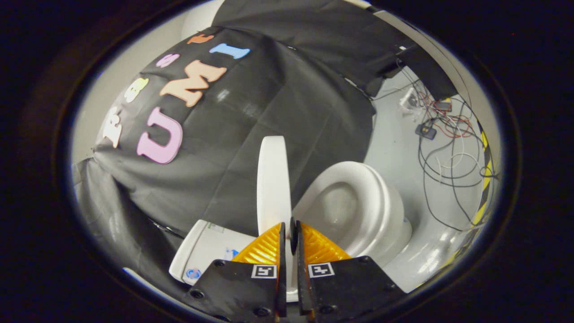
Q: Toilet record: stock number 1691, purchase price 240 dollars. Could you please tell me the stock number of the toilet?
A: The toilet's stock number is 1691.
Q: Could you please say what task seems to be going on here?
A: The gripper seems to be handling the seat or lid of a toilet.
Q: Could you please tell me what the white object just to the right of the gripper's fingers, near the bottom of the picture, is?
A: A toilet
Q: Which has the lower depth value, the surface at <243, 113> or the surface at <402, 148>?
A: The surface at <402, 148> is closest.
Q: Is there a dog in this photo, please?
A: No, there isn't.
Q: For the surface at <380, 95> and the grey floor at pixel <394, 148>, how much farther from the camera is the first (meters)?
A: Depth difference is 0.248 meters.
